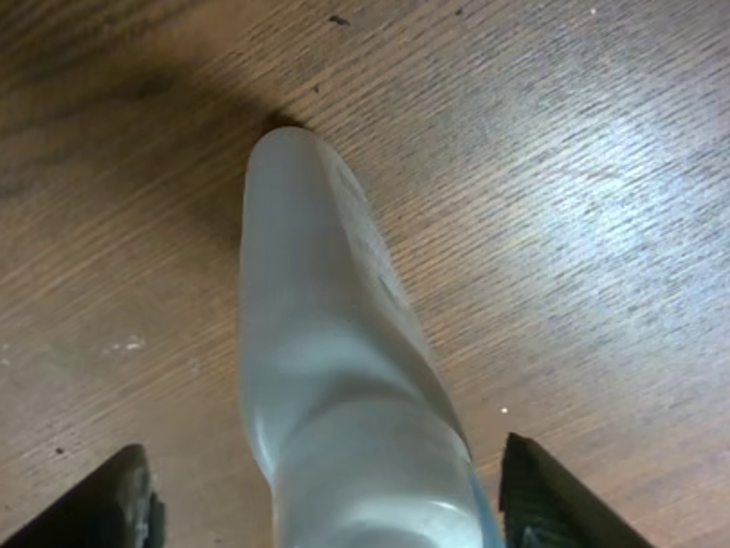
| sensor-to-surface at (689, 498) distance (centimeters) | 27 |
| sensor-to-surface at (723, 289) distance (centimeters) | 21 |
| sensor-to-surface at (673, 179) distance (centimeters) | 19 |
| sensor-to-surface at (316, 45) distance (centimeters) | 15 |
